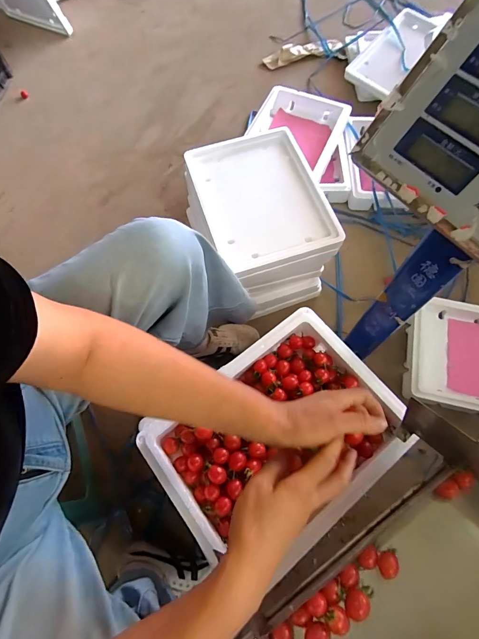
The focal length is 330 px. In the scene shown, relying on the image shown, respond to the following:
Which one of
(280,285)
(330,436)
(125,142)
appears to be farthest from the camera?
(125,142)

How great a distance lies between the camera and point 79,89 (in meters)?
1.32

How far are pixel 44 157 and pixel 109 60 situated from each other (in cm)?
51.8

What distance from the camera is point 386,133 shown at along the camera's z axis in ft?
1.00

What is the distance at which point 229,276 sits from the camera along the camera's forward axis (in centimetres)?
55.0

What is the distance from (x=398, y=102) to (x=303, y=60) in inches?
50.53

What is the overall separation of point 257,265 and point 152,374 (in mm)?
402

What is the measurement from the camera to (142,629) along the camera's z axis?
276mm

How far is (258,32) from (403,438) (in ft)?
5.43

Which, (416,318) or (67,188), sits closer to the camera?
(416,318)

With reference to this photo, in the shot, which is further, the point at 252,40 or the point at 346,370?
the point at 252,40

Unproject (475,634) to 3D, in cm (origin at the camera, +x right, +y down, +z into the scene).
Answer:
(40.6, 54.3, 57.6)

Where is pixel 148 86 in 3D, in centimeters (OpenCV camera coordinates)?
(-34.3, -87.9, 125.9)

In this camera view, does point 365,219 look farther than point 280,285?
Yes

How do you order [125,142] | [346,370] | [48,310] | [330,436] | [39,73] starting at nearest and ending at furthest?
[48,310] → [330,436] → [346,370] → [125,142] → [39,73]

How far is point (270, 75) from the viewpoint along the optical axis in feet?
4.24

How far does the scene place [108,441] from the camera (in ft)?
2.48

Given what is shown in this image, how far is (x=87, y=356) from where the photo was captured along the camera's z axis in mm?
310

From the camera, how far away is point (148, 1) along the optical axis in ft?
4.88

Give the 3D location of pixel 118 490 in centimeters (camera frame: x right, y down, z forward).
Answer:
(-26.3, 37.2, 72.6)

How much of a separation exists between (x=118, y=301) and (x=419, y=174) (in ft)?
1.14

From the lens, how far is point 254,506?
305mm

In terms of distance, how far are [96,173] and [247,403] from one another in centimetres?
105.9
